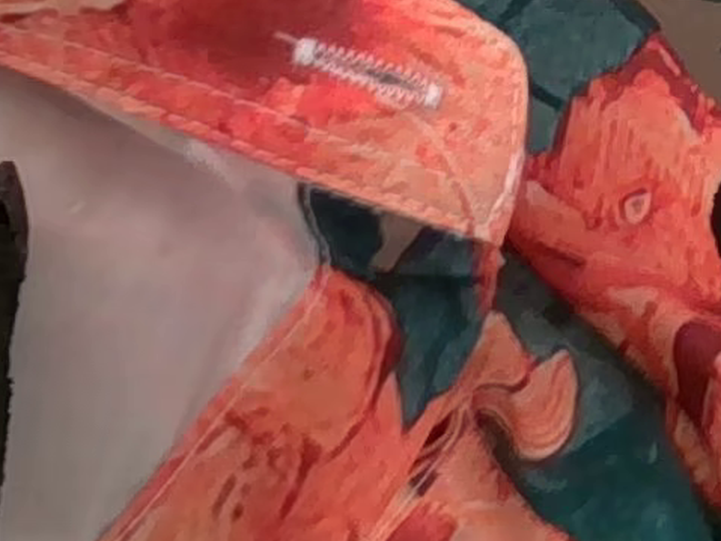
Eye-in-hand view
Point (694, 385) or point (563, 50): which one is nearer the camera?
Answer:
Point (694, 385)
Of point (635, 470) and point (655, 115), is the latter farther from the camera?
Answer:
Yep
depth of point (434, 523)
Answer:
Around 18.5cm
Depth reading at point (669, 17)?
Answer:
Around 19.7cm
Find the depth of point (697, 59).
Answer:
Around 19.6cm
